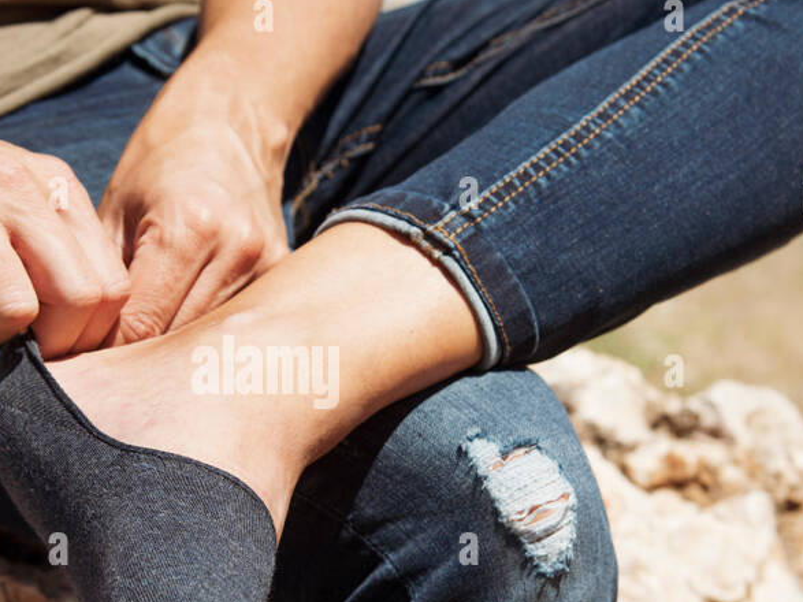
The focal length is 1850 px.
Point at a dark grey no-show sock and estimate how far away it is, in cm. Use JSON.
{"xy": [153, 587], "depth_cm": 78.2}
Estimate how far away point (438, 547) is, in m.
0.873
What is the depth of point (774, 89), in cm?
94.4
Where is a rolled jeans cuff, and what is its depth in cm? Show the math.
Position in the image: (454, 263)
Endpoints: (374, 196), (534, 342)
Span in the image = √((534 − 374)² + (342 − 196)²) = 217 px
Real span ≈ 10.4 cm
Depth = focal length × real span / span in the image = 1850 × 10.4 / 217 = 88.7 cm
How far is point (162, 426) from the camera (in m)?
0.839
